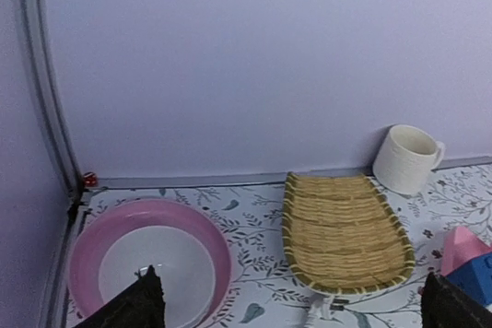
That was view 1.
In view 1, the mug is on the right.
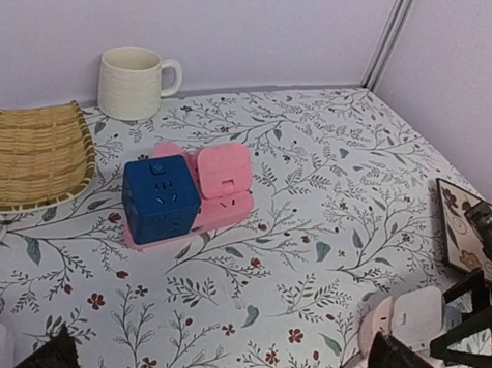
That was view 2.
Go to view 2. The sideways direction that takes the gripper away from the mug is right.
